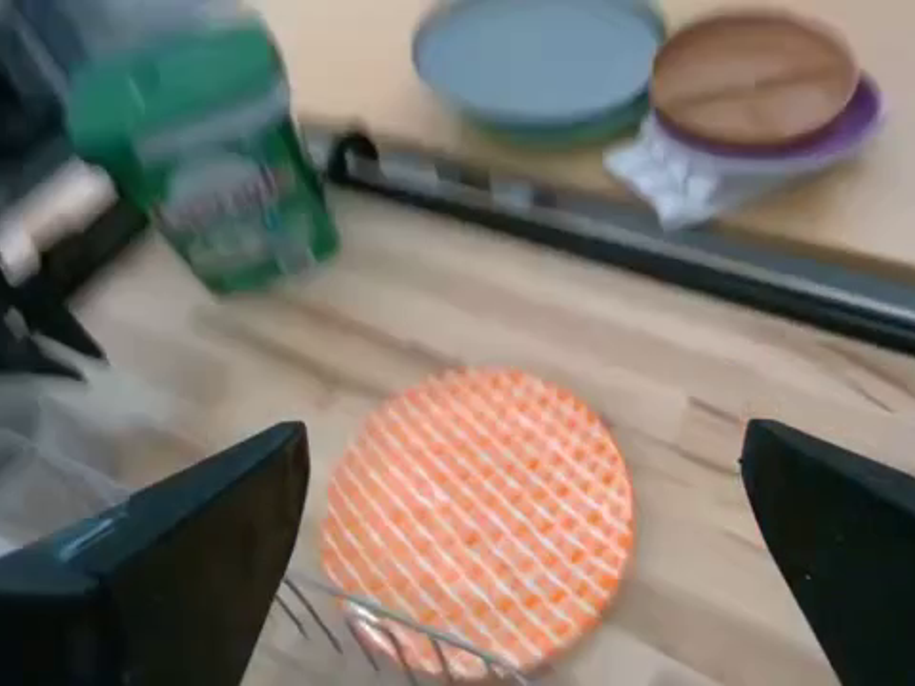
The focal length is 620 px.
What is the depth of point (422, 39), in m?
0.697
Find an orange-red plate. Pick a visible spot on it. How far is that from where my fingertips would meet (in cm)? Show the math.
Where the fingertips would meet: pixel (541, 451), depth ~ 10.9 cm
Orange-red plate: pixel (479, 500), depth ~ 44.9 cm
Forward = object depth - fingertip depth = 44.9 - 10.9 = 34.0 cm
Right of the fingertips ~ -1.2 cm
Down from the fingertips ~ 9.3 cm
Straight-line distance = sqrt(forward**2 + right**2 + down**2) = sqrt(34.0**2 + (-1.2)**2 + 9.3**2) = 35.3 cm
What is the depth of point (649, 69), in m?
0.656
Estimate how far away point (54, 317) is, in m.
0.466
